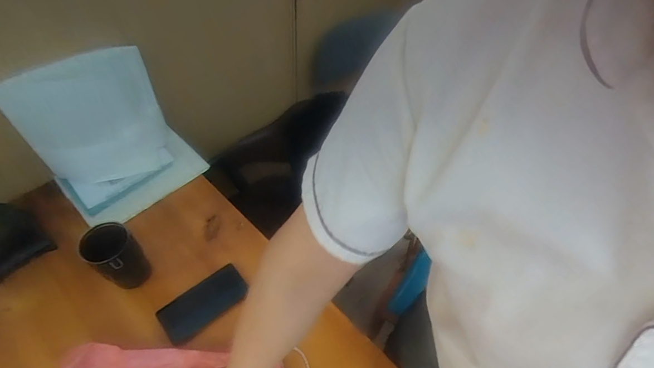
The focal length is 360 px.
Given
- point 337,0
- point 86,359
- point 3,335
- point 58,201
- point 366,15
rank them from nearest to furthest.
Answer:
point 86,359, point 3,335, point 58,201, point 337,0, point 366,15

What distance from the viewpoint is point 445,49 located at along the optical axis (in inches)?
8.32

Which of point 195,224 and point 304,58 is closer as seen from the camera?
point 195,224

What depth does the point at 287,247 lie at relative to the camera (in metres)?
0.380

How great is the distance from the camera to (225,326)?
68.6cm

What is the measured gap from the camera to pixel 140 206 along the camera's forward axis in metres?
0.833

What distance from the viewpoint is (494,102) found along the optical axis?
0.627 ft

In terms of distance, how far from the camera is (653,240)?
0.161 m

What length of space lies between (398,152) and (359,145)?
0.124 feet

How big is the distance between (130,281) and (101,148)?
307 mm

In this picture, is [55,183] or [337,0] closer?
[55,183]

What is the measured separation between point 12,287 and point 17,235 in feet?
0.342

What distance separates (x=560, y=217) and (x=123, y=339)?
75.0cm

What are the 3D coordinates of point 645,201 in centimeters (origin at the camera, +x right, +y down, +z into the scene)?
(14.1, 0.8, 15.8)

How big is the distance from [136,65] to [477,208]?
0.741 meters

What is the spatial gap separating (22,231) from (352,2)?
1.271m

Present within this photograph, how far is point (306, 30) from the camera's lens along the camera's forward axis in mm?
1191

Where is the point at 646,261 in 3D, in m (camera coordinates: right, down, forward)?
(0.148, 0.036, 0.165)

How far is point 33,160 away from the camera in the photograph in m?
0.854

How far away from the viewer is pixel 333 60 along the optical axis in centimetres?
143.0

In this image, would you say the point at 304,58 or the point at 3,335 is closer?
the point at 3,335

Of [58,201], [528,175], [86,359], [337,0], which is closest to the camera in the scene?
[528,175]

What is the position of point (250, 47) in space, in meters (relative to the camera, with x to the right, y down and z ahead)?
(-0.226, -0.402, 1.051)
